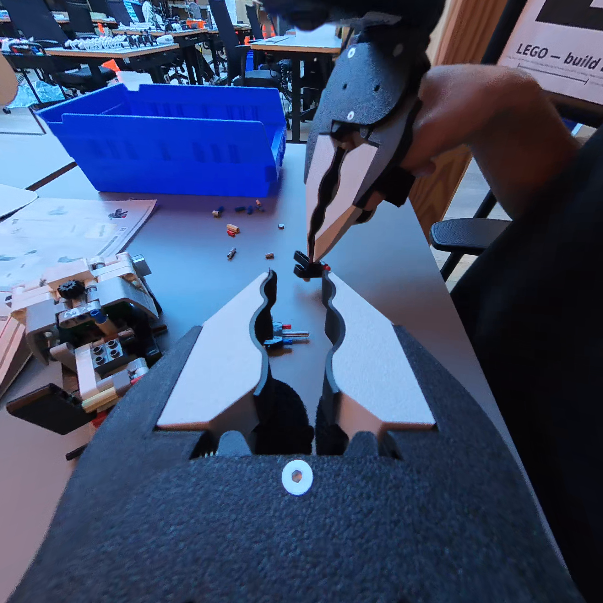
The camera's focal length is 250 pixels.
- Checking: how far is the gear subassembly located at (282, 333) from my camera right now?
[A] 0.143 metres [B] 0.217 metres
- B
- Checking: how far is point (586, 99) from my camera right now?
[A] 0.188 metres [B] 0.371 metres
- B
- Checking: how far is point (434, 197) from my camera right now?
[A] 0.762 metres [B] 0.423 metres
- A
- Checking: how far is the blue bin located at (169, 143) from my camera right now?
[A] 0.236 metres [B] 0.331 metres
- B
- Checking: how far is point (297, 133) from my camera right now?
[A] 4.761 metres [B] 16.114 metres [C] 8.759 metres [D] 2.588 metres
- D
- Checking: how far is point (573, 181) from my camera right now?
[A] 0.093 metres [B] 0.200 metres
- B
